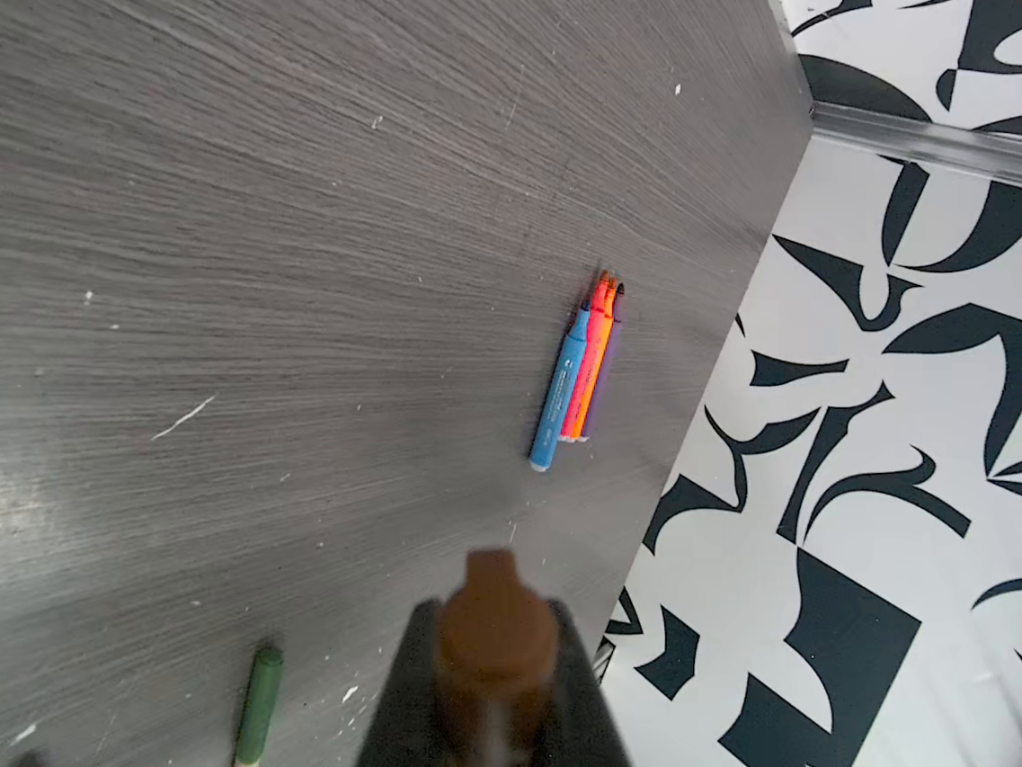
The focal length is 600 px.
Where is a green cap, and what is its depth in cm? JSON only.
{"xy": [268, 663], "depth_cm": 28.5}
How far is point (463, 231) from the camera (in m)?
0.299
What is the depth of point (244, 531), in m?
0.258
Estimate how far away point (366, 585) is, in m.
0.340
